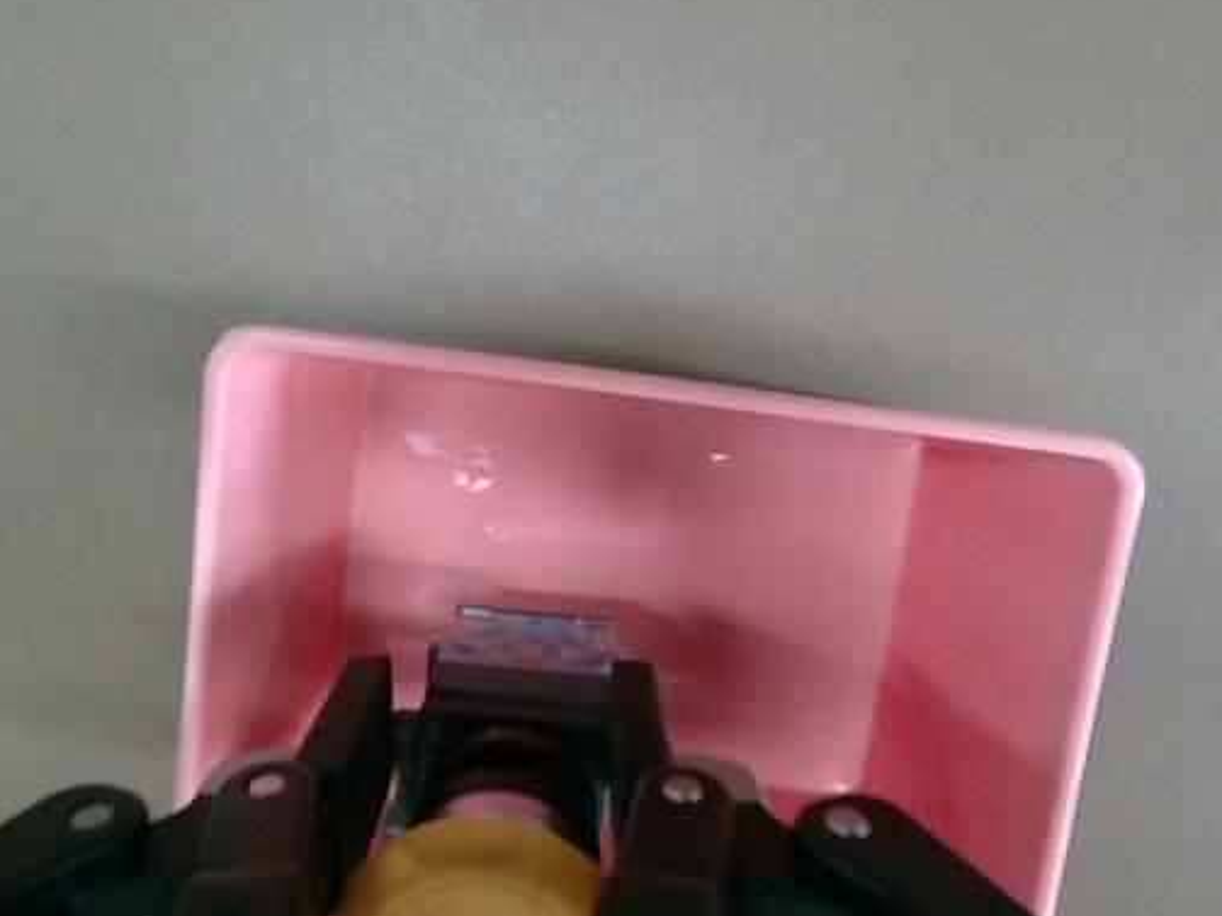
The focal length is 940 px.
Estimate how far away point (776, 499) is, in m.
0.214
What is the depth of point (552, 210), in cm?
20.9
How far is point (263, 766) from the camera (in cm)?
11.8
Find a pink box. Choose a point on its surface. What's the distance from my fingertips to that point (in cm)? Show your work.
Where the fingertips would meet: pixel (505, 717), depth ≈ 16.4 cm
Pink box: pixel (866, 591), depth ≈ 21.6 cm
Forward = object depth - fingertip depth = 21.6 - 16.4 = 5.2 cm
Right of the fingertips ≈ 8.0 cm
Down from the fingertips ≈ -1.0 cm
Distance = √(forward² + right² + down²) = √(5.2² + 8.0² + (-1.0)²) = 9.6 cm
